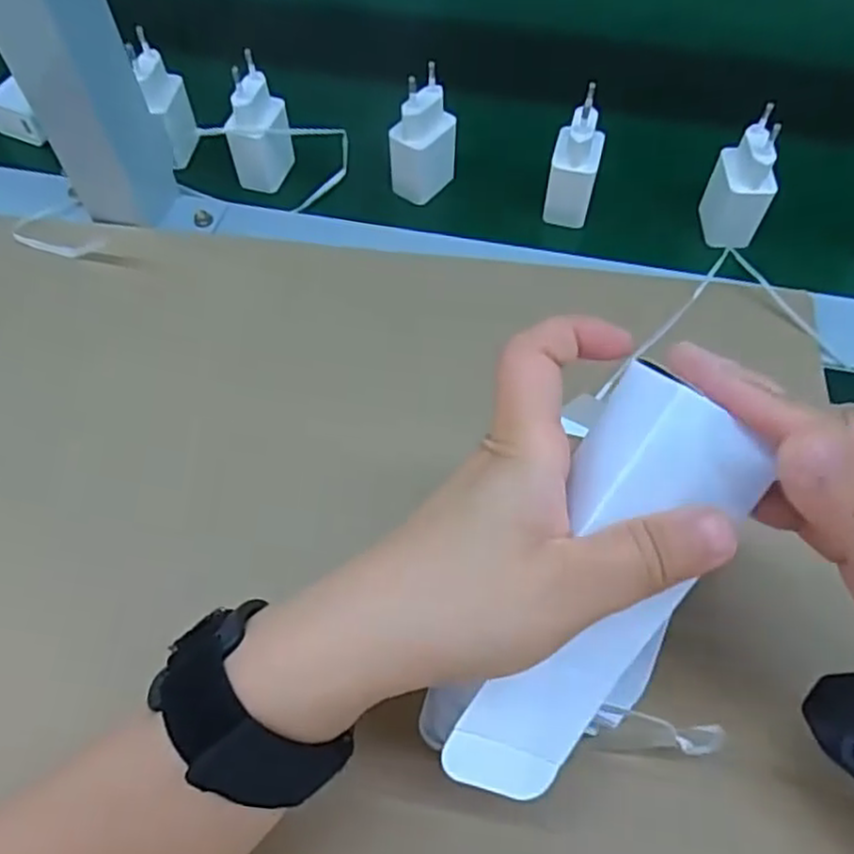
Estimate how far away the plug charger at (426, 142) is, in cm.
44.5
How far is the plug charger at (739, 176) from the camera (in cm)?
42.1
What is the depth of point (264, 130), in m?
0.440
